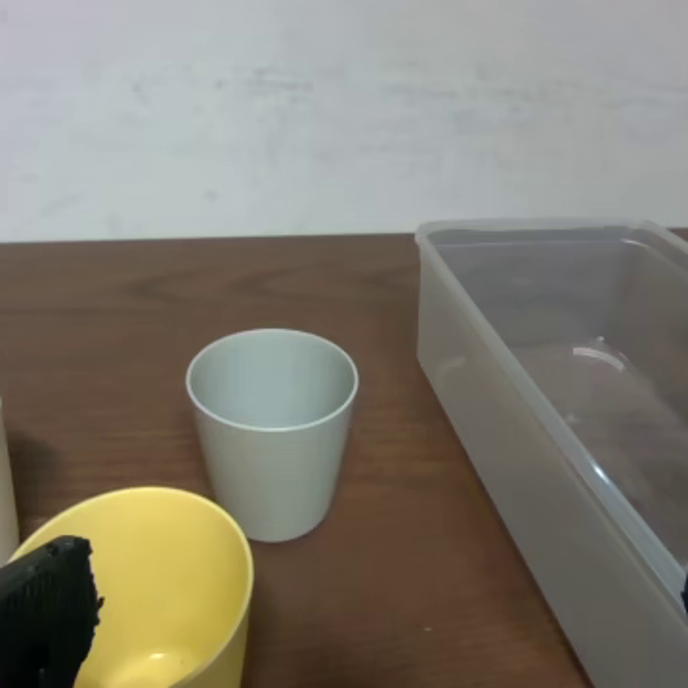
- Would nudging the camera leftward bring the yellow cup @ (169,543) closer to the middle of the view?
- Yes.
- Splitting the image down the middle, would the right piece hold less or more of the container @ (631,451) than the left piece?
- More.
